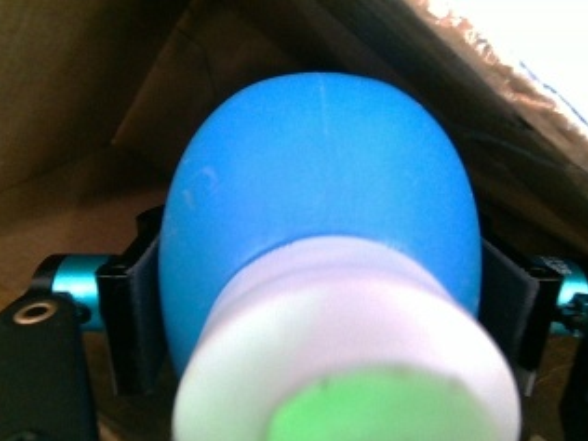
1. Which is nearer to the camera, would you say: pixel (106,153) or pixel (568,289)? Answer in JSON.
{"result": "pixel (568,289)"}
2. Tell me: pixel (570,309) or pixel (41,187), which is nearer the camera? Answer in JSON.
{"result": "pixel (570,309)"}
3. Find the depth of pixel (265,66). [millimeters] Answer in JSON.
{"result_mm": 203}
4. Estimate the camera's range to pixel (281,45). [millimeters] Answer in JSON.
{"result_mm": 189}
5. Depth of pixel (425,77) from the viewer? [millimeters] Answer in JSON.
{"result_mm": 76}
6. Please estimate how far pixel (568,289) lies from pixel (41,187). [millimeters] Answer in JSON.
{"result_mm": 151}
